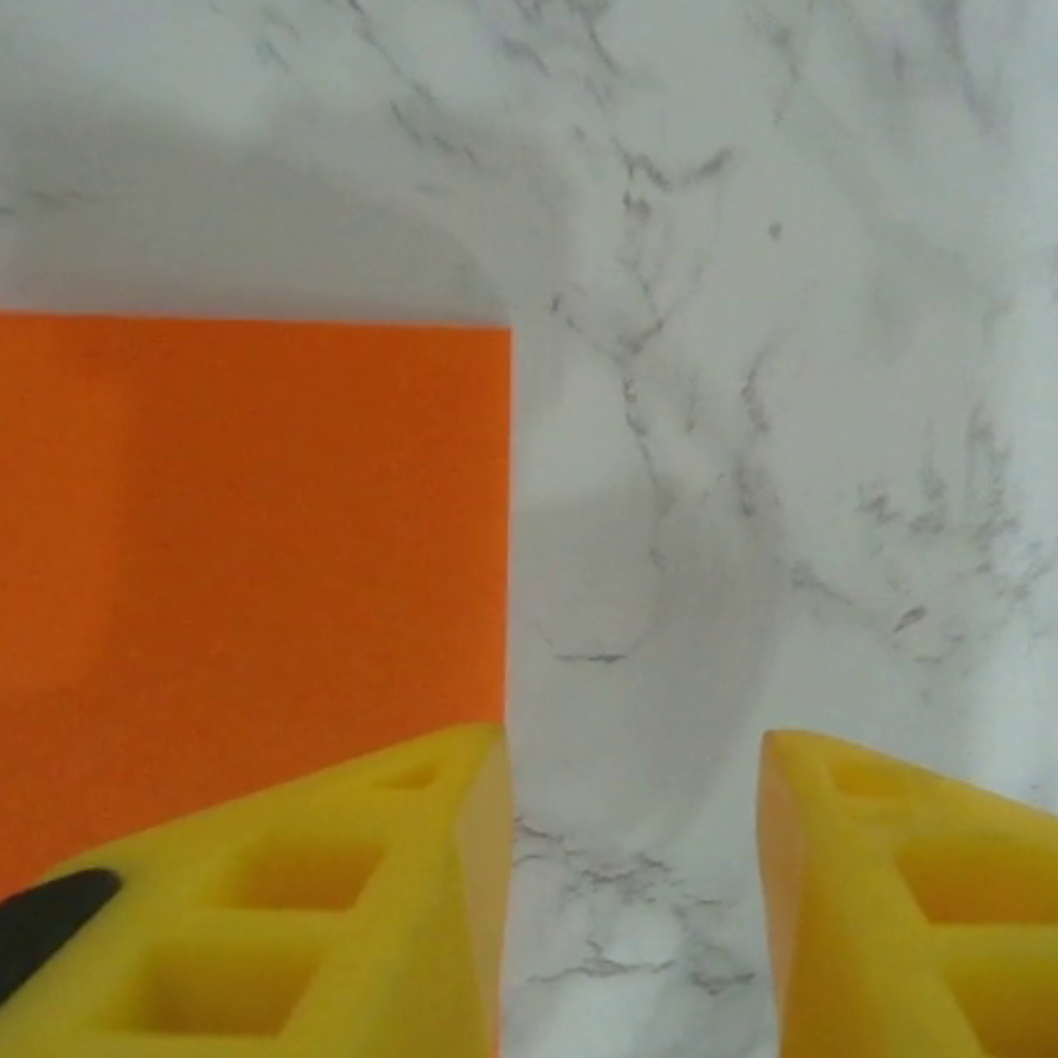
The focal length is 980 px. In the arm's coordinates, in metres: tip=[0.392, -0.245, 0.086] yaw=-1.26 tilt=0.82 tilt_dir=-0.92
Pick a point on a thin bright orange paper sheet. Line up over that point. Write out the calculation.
Thin bright orange paper sheet: pixel (166, 566)
Going straight down, the gripper lands at: (300, 587)
Error right in the image ≈ -0.019 m
Error up in the image ≈ 0.007 m
Image right, in the arm's axes = (cos(yaw), sin(yaw)) = (cos(-1.26), sin(-1.26)) = (0.306, -0.952)
Image up, in the arm's axes = (-sin(yaw), cos(yaw)) = (0.952, 0.306)
Move = error right · image right + error up · image up = -0.019 · (0.306, -0.952) + 0.007 · (0.952, 0.306) = (0.001, 0.020) m
Goal = tip + move = (0.392, -0.245) + (0.001, 0.020) = (0.393, -0.225) m
Length of the move = √(0.001² + 0.020²) = 0.02002 m
Lined up already (within 0.02 m)? 0.02002 ≥ 0.02, so no
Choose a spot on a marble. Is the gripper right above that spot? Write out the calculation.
Marble: pixel (916, 223)
Going straight down, the gripper lands at: (300, 587)
Error right in the image ≈ 0.163 m
Error up in the image ≈ 0.050 m
Image right, in the arm's axes = (cos(yaw), sin(yaw)) = (cos(-1.26), sin(-1.26)) = (0.306, -0.952)
Image up, in the arm's axes = (-sin(yaw), cos(yaw)) = (0.952, 0.306)
Move = error right · image right + error up · image up = 0.163 · (0.306, -0.952) + 0.050 · (0.952, 0.306) = (0.097, -0.140) m
Goal = tip + move = (0.392, -0.245) + (0.097, -0.140) = (0.489, -0.385) m
Length of the move = √(0.097² + (-0.140)²) = 0.170 m
Lined up (within 0.02 m)? 0.170 ≥ 0.02, so no
